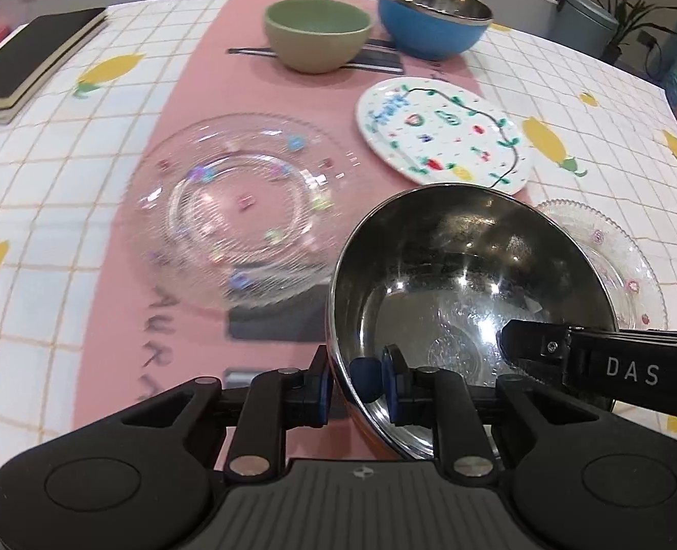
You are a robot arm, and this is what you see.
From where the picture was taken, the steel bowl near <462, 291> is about 19.3 cm away.
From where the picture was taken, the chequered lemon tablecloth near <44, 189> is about 22.4 cm away.
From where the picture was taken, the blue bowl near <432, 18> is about 30.4 cm away.
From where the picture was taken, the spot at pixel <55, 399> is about 15.9 cm away.
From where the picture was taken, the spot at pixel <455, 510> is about 4.8 cm away.
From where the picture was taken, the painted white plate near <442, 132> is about 29.3 cm away.
